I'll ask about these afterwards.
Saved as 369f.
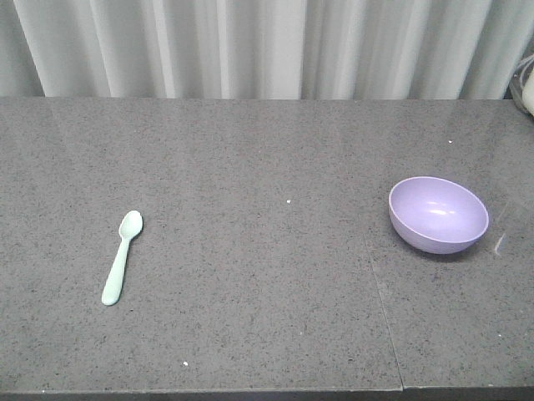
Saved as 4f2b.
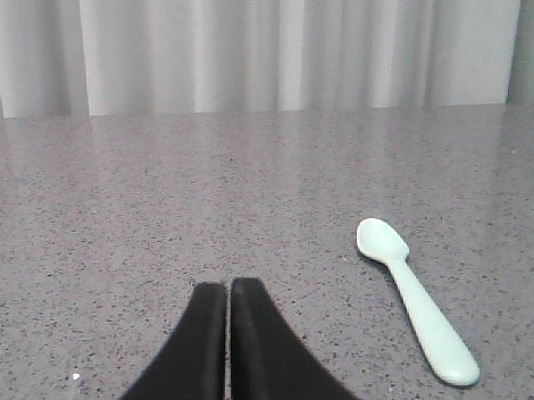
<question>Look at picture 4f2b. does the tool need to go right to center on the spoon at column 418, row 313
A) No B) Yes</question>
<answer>B</answer>
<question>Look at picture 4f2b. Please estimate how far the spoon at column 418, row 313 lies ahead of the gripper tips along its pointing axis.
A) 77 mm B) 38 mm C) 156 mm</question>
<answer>C</answer>
